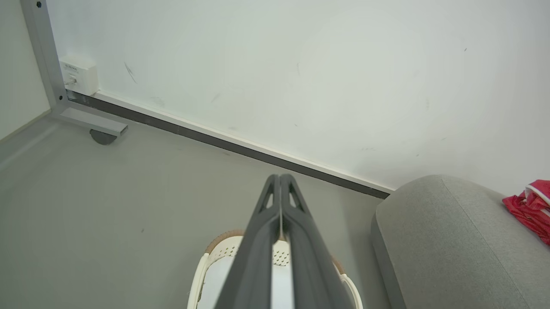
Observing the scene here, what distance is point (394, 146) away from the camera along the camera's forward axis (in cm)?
77.7

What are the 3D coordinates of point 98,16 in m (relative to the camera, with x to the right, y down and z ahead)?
(-0.476, -0.399, 0.533)

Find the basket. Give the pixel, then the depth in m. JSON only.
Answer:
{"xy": [224, 257], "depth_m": 0.455}

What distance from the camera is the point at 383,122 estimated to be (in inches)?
28.12

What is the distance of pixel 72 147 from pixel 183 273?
48.6 centimetres

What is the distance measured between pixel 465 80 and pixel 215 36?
0.75 m

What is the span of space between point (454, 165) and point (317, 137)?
0.58 m

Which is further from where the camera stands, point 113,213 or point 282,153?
point 282,153

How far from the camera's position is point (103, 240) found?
45.1cm

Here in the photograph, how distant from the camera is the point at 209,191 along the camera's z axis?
25.54 inches

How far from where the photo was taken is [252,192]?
710 millimetres

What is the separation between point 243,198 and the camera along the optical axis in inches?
26.77

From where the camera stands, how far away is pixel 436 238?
47.8cm

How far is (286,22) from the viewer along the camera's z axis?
53.7 cm

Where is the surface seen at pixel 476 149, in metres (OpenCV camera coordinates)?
(0.765, -0.058, 0.771)

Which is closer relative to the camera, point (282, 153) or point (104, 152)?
point (104, 152)

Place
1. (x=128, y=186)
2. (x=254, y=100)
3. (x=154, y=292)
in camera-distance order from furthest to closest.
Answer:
(x=254, y=100) > (x=128, y=186) > (x=154, y=292)

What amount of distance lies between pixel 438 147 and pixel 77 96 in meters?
1.27
